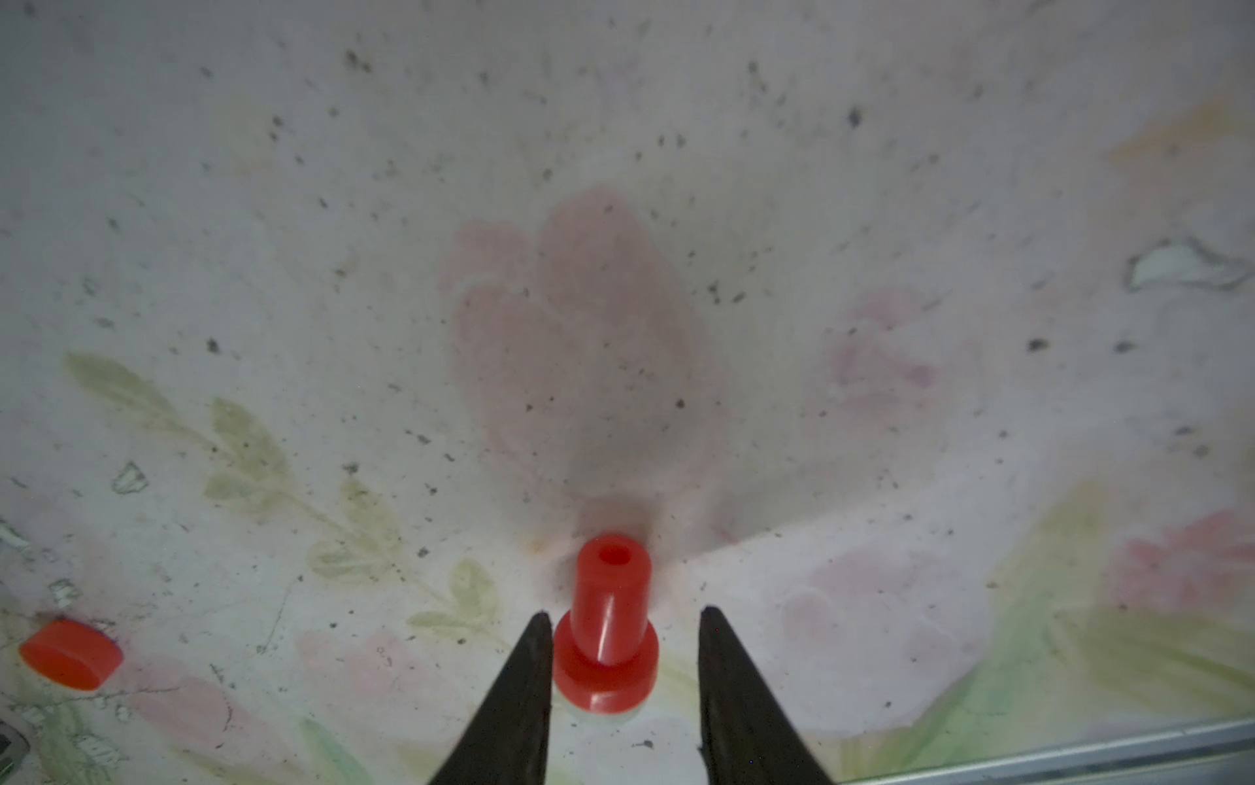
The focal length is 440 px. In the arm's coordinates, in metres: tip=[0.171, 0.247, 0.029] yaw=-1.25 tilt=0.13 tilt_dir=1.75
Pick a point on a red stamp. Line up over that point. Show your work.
Red stamp: pixel (607, 631)
Going straight down, the gripper lands at: (624, 633)
Offset right in the picture ≈ -0.004 m
Offset up in the picture ≈ 0.000 m
Picture right, in the arm's axes = (cos(yaw), sin(yaw)) = (cos(-1.25), sin(-1.25)) = (0.315, -0.949)
Picture up, in the arm's axes = (-sin(yaw), cos(yaw)) = (0.949, 0.315)
Move = offset right × picture right + offset up × picture up = -0.004 × (0.315, -0.949) + 0.000 × (0.949, 0.315) = (-0.001, 0.004) m
Goal = tip + move = (0.171, 0.247) + (-0.001, 0.004) = (0.170, 0.251) m
Length of the move = √((-0.001)² + 0.004²) = 0.004 m
Lined up to begin with (within 0.02 m)? 0.004 < 0.02, so yes
